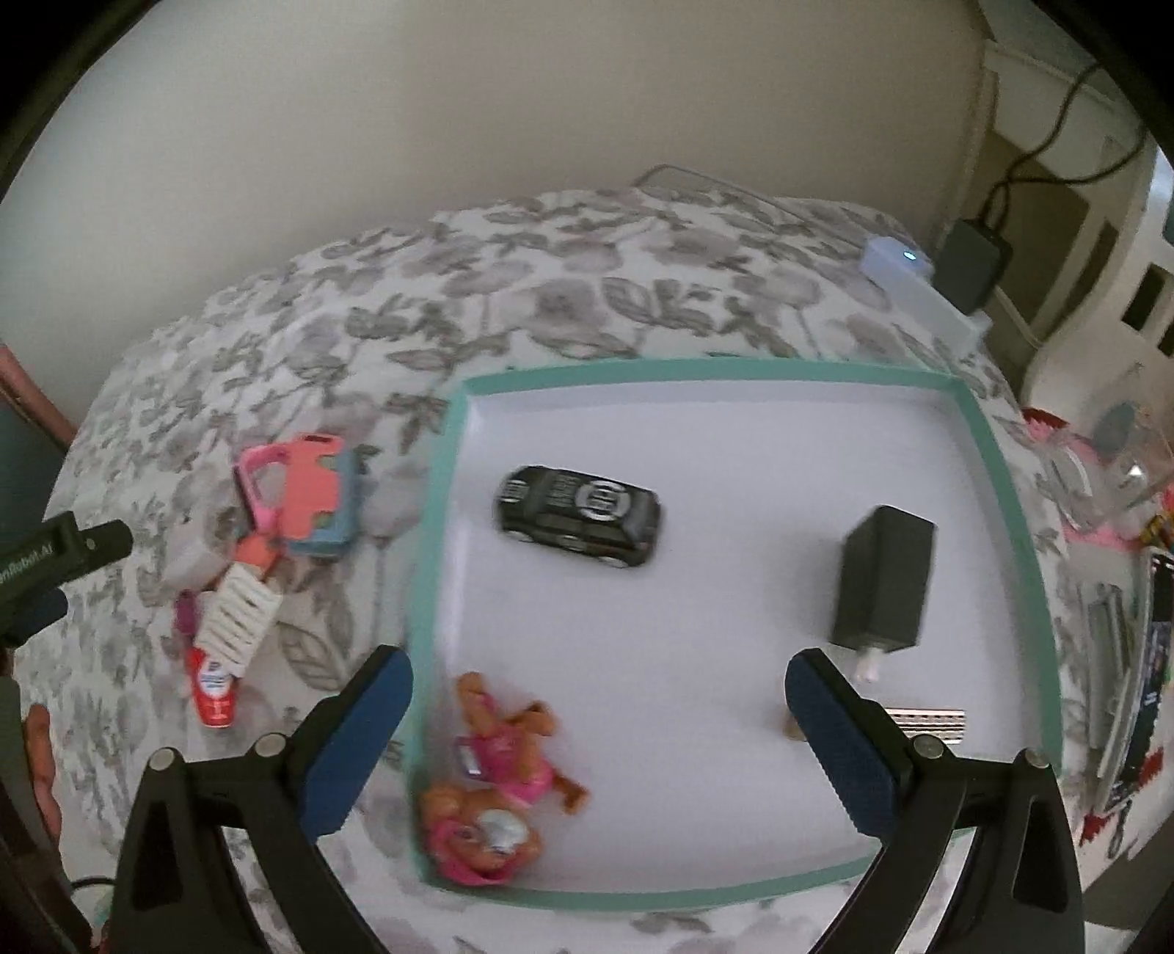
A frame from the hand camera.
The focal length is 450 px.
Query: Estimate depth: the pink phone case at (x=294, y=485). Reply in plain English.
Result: Seen from the camera, the pink phone case at (x=294, y=485) lies at a depth of 200 millimeters.
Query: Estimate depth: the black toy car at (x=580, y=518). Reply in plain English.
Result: Seen from the camera, the black toy car at (x=580, y=518) lies at a depth of 177 millimeters.
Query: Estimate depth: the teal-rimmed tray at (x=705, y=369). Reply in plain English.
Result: Seen from the camera, the teal-rimmed tray at (x=705, y=369) lies at a depth of 210 millimeters.
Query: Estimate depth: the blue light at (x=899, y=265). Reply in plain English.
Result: Seen from the camera, the blue light at (x=899, y=265) lies at a depth of 244 millimeters.
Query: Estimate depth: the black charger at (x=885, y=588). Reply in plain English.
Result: Seen from the camera, the black charger at (x=885, y=588) lies at a depth of 139 millimeters.
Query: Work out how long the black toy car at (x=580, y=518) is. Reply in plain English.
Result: End to end, the black toy car at (x=580, y=518) spans about 72 millimeters.
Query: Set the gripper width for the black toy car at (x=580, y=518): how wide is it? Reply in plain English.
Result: Measured across, the black toy car at (x=580, y=518) comes to 33 millimeters.
